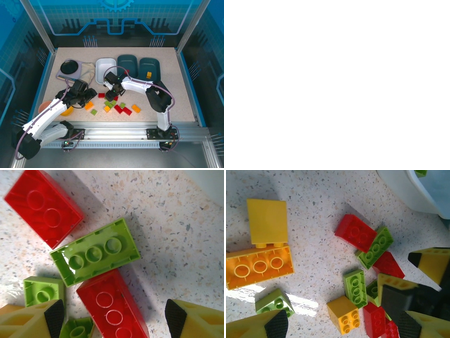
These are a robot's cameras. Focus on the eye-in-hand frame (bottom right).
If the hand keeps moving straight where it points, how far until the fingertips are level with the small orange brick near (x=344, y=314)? approximately 8.6cm
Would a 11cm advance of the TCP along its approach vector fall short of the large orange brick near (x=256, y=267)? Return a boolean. false
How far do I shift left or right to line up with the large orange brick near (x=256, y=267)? left by 8.6cm
